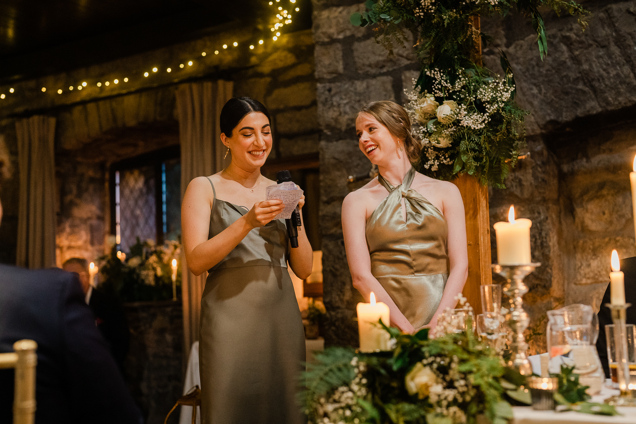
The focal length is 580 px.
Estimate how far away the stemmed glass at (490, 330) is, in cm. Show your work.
Edges: (497, 313), (498, 351)
True span ≈ 9.1 cm
Apparent span = √((498 - 497)² + (351 - 313)²) = 38 px
Depth = focal length · true span / apparent span = 580 · 9.1 / 38 = 138.9 cm
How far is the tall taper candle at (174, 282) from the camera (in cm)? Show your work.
Edges: (174, 258), (174, 301)
True span ≈ 38.8 cm
Apparent span = 301 - 258 = 43 px
Depth = focal length · true span / apparent span = 580 · 38.8 / 43 = 523.3 cm
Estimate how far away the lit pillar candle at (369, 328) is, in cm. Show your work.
Edges: (371, 292), (376, 351)
True span ≈ 12.8 cm
Apparent span = √((376 - 371)² + (351 - 292)²) = 59 px
Depth = focal length · true span / apparent span = 580 · 12.8 / 59 = 125.8 cm
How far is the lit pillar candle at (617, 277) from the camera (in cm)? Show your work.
Edges: (615, 249), (617, 305)
True span ≈ 12.2 cm
Apparent span = √((617 - 615)² + (305 - 249)²) = 56 px
Depth = focal length · true span / apparent span = 580 · 12.2 / 56 = 126.4 cm
